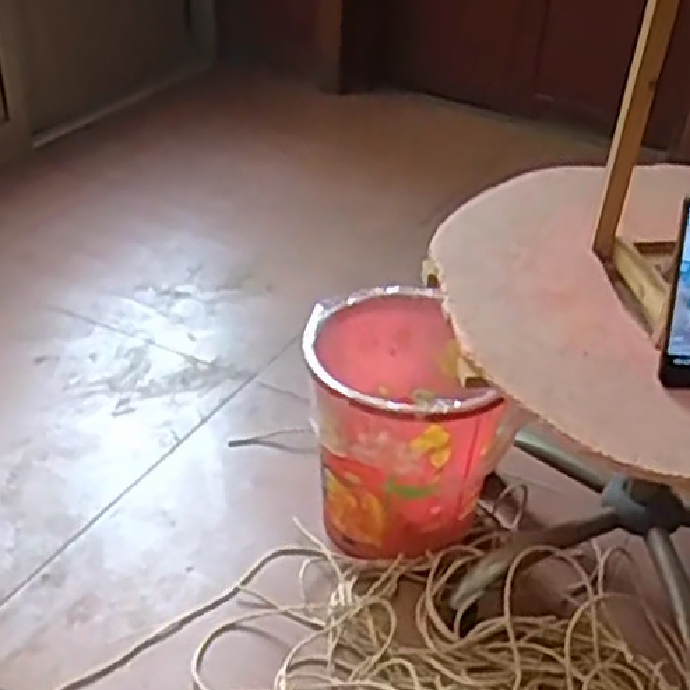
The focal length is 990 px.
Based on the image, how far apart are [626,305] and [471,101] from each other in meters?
1.427

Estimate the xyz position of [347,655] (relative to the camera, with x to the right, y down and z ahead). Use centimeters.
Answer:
(0.2, 33.6, 105.3)

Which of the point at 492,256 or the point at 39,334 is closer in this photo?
the point at 492,256

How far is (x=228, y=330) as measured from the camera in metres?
1.541

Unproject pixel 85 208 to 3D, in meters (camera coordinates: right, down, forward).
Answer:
(-0.467, -0.244, 1.847)

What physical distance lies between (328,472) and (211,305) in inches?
21.03

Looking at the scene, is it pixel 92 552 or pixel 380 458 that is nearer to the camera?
pixel 380 458

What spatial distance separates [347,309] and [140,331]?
1.544 feet

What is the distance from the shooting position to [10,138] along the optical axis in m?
1.809

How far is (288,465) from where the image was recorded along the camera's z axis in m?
1.295

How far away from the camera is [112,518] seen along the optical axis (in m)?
1.218

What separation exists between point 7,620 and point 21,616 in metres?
0.015

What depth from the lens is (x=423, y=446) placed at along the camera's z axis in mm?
1040

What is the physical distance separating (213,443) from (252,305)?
317 millimetres

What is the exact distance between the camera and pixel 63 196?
1864 mm

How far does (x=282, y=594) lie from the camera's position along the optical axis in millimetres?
1118

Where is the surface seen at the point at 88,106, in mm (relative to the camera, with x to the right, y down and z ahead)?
(-471, -436, 1896)

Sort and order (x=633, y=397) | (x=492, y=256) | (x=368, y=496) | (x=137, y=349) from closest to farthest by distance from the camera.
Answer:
(x=633, y=397), (x=492, y=256), (x=368, y=496), (x=137, y=349)

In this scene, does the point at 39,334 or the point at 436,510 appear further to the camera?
the point at 39,334

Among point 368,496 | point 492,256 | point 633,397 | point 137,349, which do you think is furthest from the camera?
point 137,349

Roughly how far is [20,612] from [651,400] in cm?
71.6

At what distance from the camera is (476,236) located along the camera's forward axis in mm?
1033

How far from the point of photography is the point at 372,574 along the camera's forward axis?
1149 mm
